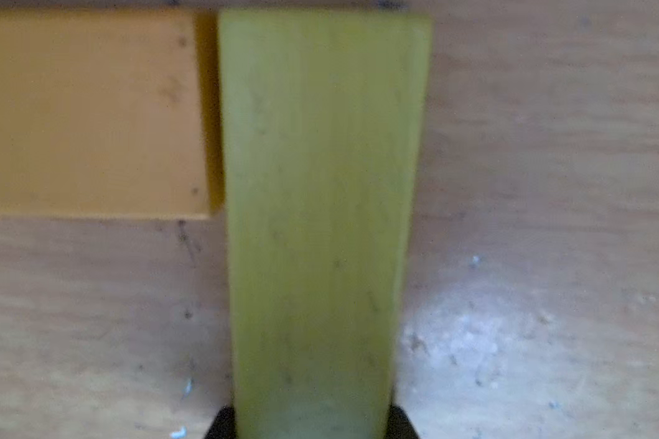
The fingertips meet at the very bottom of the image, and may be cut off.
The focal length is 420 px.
- How far away from the fingertips is the yellow-green plank @ (x=303, y=325) (mm)? Format: JSON
- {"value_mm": 37}
